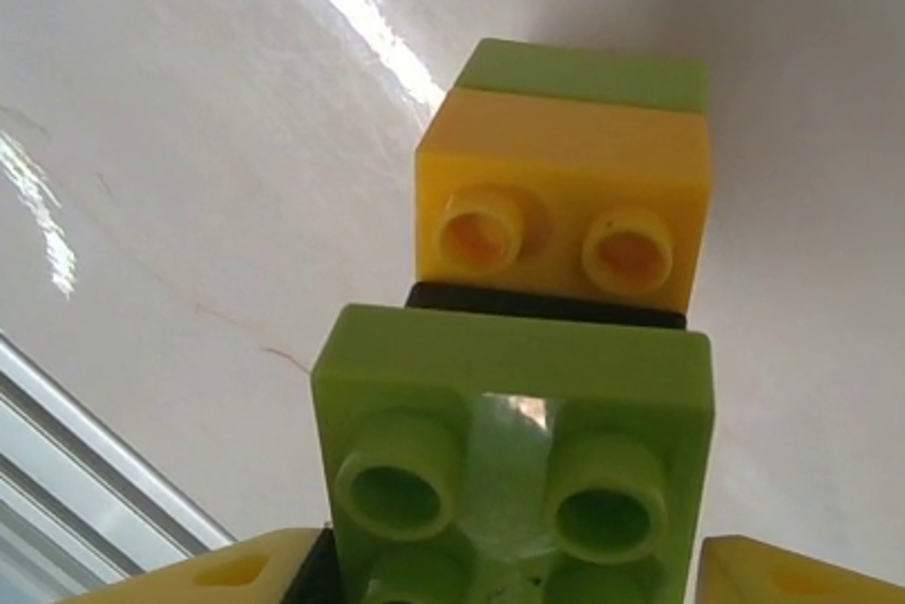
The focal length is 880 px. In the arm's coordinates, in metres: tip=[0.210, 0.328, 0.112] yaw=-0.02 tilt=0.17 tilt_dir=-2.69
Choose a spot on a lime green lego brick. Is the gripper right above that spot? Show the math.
Lime green lego brick: pixel (517, 461)
Spot straight below the gripper: (517, 569)
Offset right in the picture ≈ 0.001 m
Offset up in the picture ≈ 0.022 m
Picture right, in the arm's axes = (cos(yaw), sin(yaw)) = (cos(-0.02), sin(-0.02)) = (1.000, -0.020)
Picture up, in the arm's axes = (-sin(yaw), cos(yaw)) = (0.020, 1.000)
Move = offset right · picture right + offset up · picture up = 0.001 · (1.000, -0.020) + 0.022 · (0.020, 1.000) = (0.001, 0.022) m
New position = tip + move = (0.210, 0.328) + (0.001, 0.022) = (0.211, 0.350) m
Distance to move = √(0.001² + 0.022²) = 0.022 m
Lined up (within 0.02 m)? 0.022 ≥ 0.02, so no
